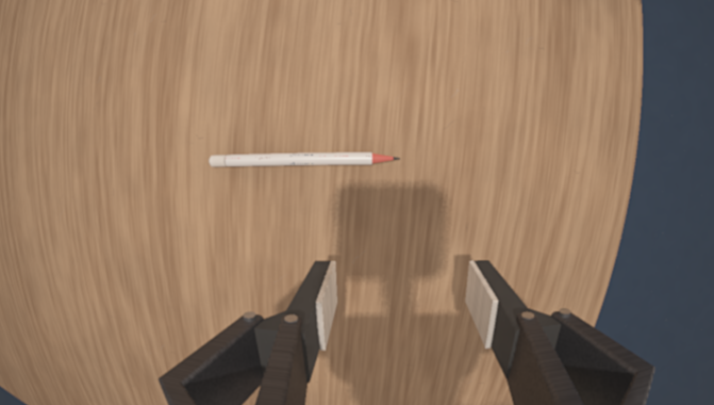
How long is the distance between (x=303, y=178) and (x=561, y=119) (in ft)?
0.57

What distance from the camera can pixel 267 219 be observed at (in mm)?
224

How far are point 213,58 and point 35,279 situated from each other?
0.29 meters

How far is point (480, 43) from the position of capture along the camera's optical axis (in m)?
0.20

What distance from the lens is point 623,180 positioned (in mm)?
211

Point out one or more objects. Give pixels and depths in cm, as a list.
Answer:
- pen [299, 159]: 20.8 cm

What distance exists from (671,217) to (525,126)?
120.9 centimetres

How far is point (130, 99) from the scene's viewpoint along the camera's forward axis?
20.9 cm

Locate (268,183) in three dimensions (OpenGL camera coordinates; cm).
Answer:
(-5.6, 1.2, -21.9)

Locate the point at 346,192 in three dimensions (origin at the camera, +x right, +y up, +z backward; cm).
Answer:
(-0.7, 0.6, -21.9)

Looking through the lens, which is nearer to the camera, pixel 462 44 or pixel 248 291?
pixel 462 44

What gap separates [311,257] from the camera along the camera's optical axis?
229mm

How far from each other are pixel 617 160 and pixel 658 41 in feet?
3.52

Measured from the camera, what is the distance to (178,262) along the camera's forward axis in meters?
0.23

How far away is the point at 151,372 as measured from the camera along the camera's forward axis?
26.1 centimetres

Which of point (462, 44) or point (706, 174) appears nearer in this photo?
point (462, 44)

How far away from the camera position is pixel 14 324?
0.27m
